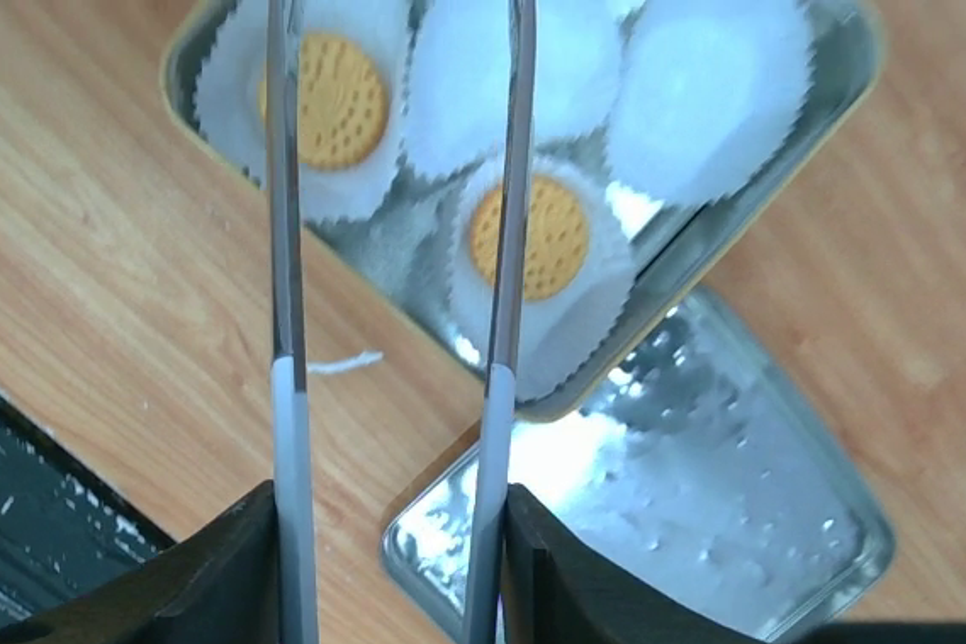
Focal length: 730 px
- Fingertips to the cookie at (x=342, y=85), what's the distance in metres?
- ~0.184 m
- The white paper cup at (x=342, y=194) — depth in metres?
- ~0.276 m
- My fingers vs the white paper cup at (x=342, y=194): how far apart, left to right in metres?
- left: 0.025 m
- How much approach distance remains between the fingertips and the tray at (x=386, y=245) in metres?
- ~0.151 m
